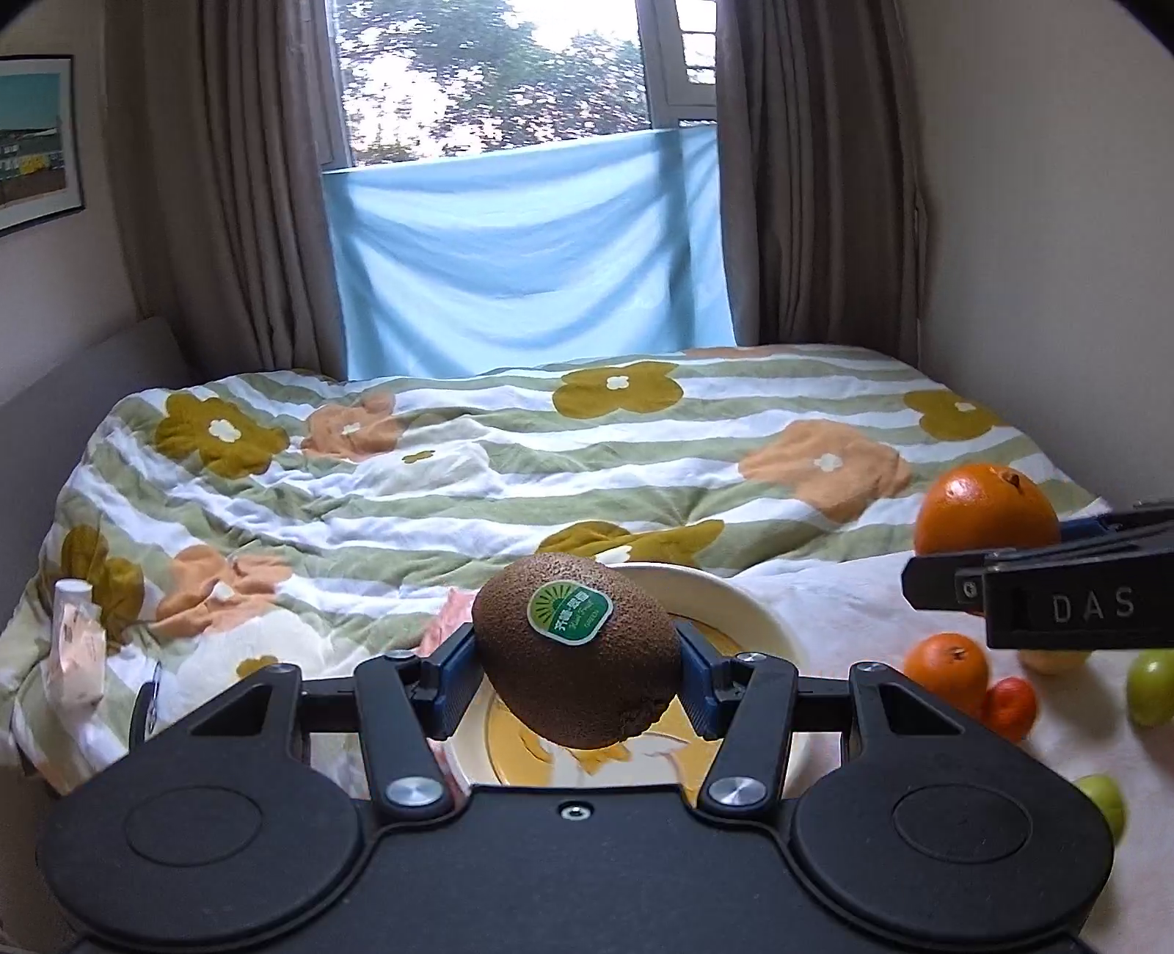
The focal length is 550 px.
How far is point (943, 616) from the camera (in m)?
0.314
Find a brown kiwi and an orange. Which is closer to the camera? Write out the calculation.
Brown kiwi: at (596, 693), depth ≈ 11.9 cm
Orange: at (947, 664), depth ≈ 24.1 cm
Comparison: 11.9 < 24.1
Answer: brown kiwi
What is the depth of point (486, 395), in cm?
113.2
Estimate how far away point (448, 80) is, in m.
1.133
